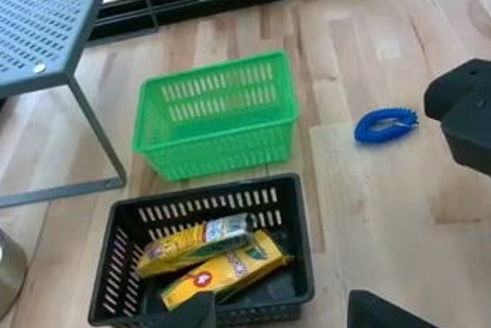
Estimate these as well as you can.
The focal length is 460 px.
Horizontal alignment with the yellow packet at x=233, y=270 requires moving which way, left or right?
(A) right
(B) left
B
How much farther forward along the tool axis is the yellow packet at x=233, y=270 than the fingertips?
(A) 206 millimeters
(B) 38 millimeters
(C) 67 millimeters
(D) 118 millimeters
A
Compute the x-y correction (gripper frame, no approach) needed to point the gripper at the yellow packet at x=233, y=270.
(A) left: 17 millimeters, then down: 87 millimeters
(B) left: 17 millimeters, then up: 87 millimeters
A
